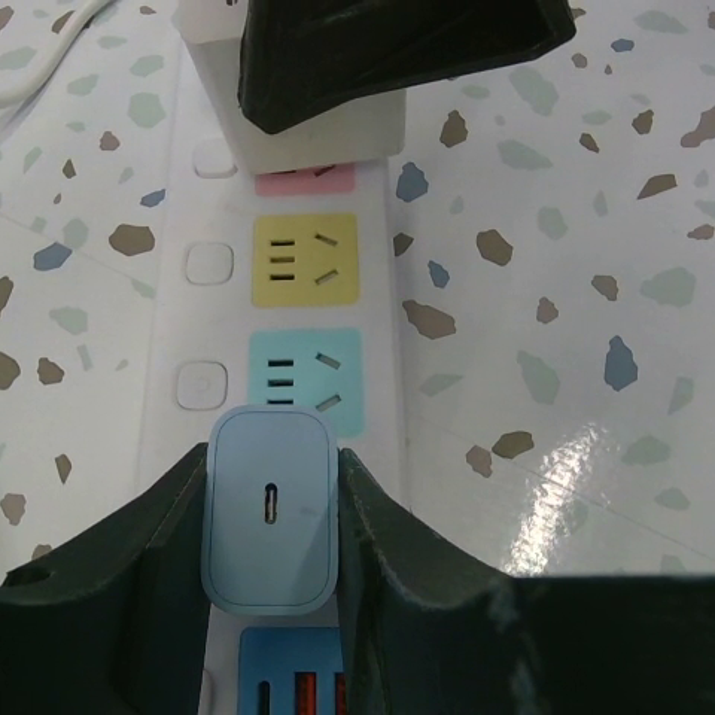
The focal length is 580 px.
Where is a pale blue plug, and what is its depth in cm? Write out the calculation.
Location: (273, 520)
Edges: (269, 407), (269, 614)
Span in the image = 614 − 407 = 207 px
Real span ≈ 4.1 cm
Distance = focal length × real span / span in the image = 580 × 4.1 / 207 = 11.5 cm
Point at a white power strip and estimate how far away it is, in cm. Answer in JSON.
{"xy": [210, 207], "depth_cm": 19.3}
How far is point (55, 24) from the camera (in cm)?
27.5
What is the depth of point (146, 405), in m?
0.173
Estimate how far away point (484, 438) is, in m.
0.193
